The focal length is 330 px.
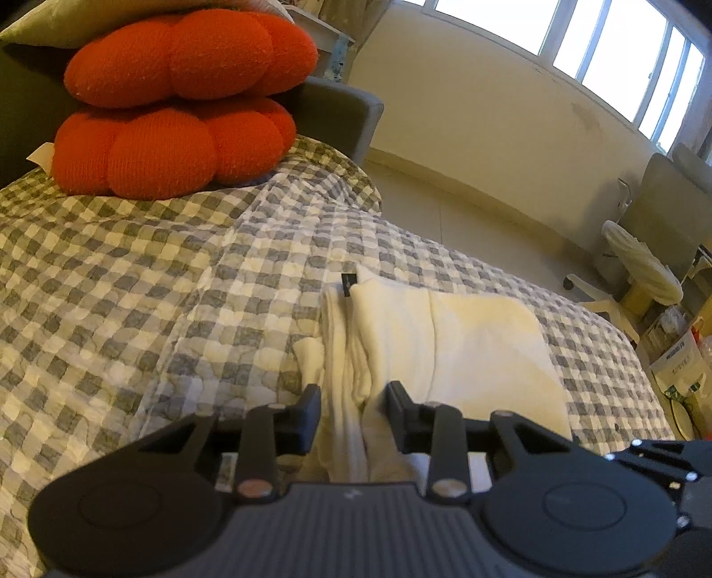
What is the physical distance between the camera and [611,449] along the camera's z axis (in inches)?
9.15

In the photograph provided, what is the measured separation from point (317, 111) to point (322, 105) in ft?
0.047

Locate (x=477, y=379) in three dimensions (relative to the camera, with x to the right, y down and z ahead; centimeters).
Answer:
(7.2, 3.8, 17.8)

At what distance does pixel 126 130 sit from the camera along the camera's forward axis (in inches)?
10.67

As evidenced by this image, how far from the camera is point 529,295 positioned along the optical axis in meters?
0.403

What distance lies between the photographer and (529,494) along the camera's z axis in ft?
0.169

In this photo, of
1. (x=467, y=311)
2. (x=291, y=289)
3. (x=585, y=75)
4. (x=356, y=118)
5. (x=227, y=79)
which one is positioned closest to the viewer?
(x=467, y=311)

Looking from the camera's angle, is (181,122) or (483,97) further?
(483,97)

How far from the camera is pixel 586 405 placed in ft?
0.891

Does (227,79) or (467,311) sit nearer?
(467,311)

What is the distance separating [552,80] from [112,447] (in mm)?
2430

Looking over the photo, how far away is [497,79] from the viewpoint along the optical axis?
151.9 cm

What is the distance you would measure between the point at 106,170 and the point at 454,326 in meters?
0.383

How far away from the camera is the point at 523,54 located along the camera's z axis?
136.3 cm

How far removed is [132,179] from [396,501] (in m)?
0.382

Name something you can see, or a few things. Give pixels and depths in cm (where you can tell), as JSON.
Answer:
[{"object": "grey headboard", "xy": [343, 111], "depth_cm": 50.8}, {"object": "small dark tag", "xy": [348, 285]}, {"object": "checked bedspread", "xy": [156, 276], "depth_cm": 24.8}]

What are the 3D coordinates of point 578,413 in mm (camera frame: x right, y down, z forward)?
(223, 99, 261)

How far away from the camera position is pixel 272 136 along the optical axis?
1.275 feet
